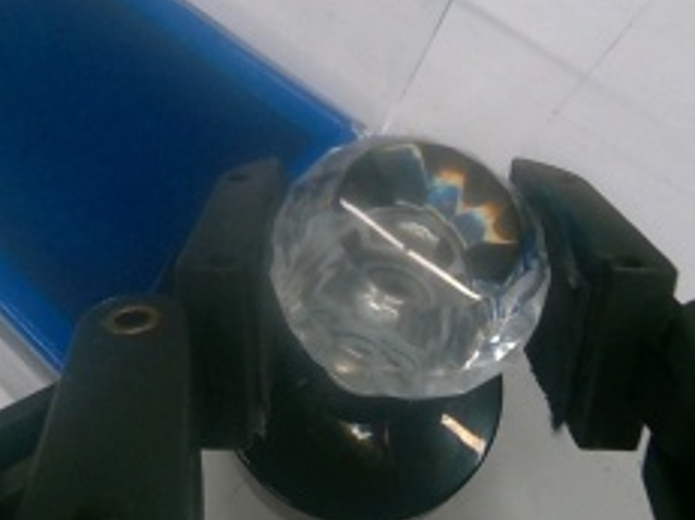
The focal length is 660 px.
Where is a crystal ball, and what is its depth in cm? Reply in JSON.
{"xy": [410, 275], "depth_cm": 8.0}
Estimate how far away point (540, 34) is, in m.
0.206
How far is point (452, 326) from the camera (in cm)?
7.9
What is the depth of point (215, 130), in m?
0.153
